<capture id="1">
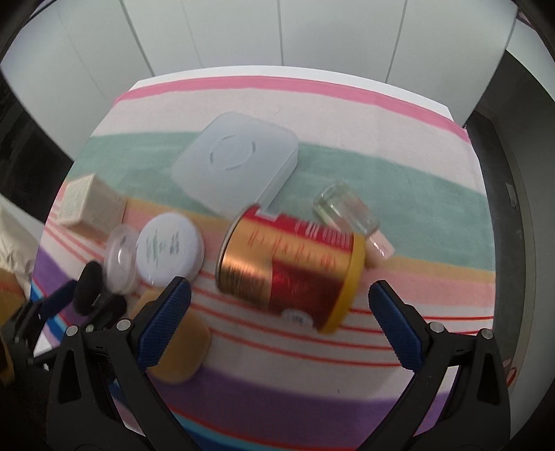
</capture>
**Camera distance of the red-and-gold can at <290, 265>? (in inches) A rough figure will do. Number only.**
3

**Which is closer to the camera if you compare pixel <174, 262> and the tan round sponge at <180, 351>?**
tan round sponge at <180, 351>

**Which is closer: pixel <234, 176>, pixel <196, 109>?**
pixel <234, 176>

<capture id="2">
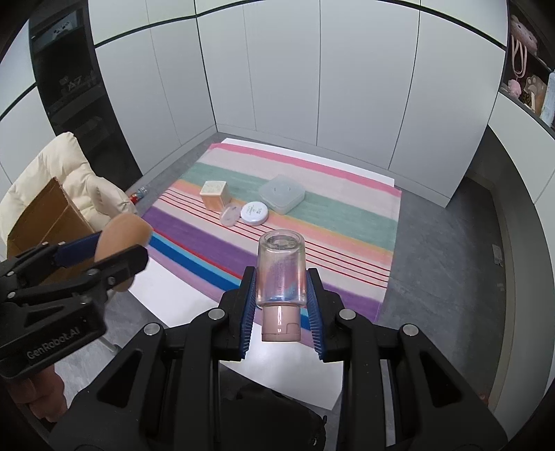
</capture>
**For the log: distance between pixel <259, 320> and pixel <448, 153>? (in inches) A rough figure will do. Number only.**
46

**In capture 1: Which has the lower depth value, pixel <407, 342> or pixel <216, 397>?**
pixel <407, 342>

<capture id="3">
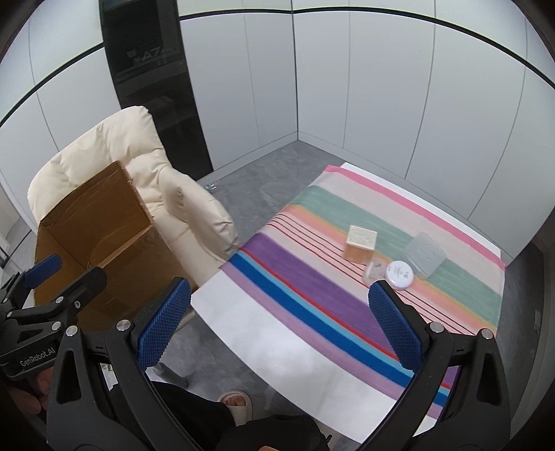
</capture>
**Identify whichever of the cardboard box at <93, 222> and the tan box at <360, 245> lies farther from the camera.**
cardboard box

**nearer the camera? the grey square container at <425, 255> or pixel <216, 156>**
grey square container at <425, 255>

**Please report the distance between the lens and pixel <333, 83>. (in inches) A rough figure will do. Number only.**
43

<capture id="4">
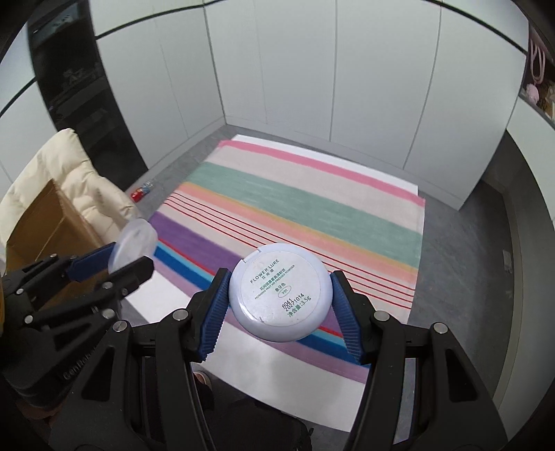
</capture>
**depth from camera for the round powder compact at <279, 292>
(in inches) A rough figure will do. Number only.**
4

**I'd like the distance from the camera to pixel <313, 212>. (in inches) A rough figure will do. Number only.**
17

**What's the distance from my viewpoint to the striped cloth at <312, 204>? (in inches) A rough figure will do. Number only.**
17

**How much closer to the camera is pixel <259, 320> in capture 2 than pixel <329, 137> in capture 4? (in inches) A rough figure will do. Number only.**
35

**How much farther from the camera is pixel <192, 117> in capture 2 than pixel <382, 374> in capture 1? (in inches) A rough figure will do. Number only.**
51

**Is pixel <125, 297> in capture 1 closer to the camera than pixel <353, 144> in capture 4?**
yes

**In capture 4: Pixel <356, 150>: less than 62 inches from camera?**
yes

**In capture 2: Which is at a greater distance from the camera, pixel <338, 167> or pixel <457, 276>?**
pixel <457, 276>

